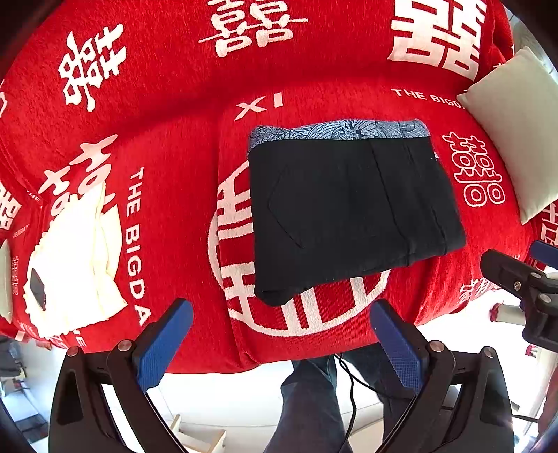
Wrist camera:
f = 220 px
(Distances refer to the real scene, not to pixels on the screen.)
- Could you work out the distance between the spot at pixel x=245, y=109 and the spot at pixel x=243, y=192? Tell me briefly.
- Somewhere around 19.5 centimetres.
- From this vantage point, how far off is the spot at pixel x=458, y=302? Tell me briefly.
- The camera is 27.9 centimetres from the spot at pixel x=458, y=302.
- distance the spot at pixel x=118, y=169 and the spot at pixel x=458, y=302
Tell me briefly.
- That's roughly 73.5 centimetres.
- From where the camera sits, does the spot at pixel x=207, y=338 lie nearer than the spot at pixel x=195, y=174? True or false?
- True.
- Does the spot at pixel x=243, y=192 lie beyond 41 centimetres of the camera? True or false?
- False.
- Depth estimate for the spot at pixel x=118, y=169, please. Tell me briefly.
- 35.8 centimetres or so.
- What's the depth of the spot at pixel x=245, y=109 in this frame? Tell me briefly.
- 37.5 centimetres or so.
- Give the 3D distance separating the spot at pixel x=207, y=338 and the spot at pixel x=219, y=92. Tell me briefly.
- Roughly 45.0 centimetres in a straight line.
